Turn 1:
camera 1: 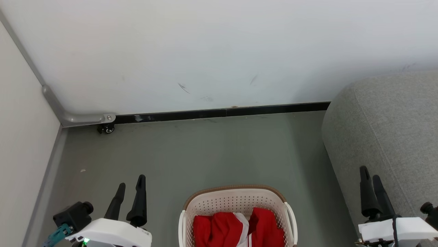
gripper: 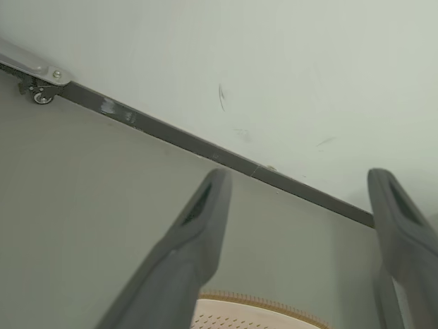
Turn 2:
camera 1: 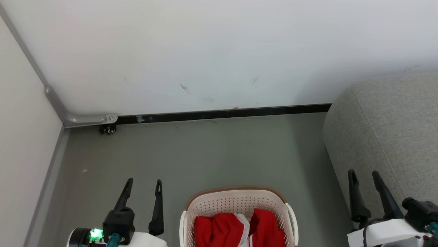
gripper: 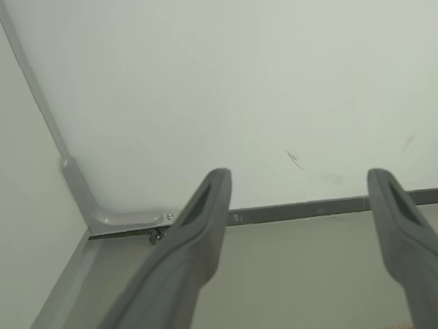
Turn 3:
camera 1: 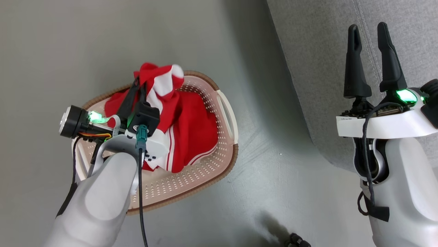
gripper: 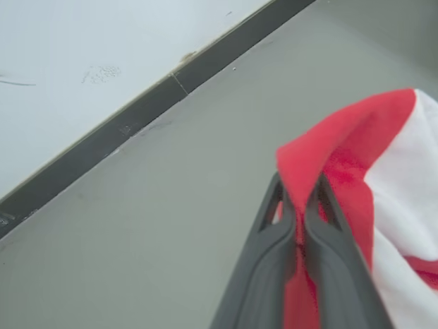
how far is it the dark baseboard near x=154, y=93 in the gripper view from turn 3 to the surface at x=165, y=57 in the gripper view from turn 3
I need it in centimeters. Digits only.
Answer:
6.0
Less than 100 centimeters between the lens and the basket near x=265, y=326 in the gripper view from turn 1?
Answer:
yes
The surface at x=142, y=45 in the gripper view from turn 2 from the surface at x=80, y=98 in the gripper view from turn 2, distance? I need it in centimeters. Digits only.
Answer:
19.1
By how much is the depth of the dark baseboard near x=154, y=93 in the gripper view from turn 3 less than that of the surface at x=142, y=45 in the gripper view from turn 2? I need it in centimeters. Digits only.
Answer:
15.6
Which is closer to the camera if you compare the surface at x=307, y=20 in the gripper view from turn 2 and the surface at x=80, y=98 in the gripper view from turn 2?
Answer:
surface at x=307, y=20 in the gripper view from turn 2
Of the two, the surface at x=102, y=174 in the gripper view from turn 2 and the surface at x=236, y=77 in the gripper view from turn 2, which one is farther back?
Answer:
surface at x=102, y=174 in the gripper view from turn 2
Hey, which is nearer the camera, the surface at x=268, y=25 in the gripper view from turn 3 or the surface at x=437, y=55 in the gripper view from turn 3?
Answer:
surface at x=437, y=55 in the gripper view from turn 3
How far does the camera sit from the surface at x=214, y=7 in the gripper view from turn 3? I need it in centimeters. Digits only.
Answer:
53.2
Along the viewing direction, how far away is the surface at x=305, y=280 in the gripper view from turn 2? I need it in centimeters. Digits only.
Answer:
72.7
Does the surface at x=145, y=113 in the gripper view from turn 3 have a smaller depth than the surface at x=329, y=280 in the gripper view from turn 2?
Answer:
yes
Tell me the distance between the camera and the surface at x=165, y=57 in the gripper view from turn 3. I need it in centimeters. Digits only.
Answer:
55.3
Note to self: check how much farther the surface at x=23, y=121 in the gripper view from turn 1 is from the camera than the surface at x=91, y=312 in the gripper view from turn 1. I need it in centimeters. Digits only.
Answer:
18.5
